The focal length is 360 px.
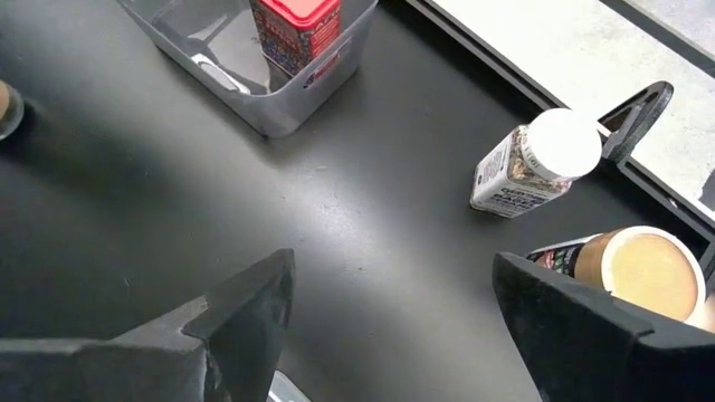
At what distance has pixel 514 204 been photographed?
28.1 cm

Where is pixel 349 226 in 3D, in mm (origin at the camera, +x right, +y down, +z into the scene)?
(-9, 17, 306)

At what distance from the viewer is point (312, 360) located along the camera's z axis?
0.275 meters

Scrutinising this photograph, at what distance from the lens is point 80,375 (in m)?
0.037

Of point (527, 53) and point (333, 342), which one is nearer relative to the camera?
point (333, 342)

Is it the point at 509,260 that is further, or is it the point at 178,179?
the point at 178,179

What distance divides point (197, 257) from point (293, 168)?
10.8 cm

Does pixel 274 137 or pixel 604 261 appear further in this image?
pixel 274 137

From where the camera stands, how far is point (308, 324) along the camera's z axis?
0.926 feet

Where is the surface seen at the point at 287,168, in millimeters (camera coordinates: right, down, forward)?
(-64, -33, 319)

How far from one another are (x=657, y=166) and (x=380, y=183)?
26.2 cm

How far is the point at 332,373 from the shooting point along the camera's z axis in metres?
0.273

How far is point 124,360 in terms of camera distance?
0.138ft

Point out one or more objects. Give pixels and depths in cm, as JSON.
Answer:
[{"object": "red-topped container", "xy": [296, 24], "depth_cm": 26.1}, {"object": "white-capped jar", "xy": [536, 162], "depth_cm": 21.7}]

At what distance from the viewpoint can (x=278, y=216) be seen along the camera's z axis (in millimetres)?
306

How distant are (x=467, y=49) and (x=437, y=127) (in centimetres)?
9.7

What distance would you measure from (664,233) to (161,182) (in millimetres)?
361

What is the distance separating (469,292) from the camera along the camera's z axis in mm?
293
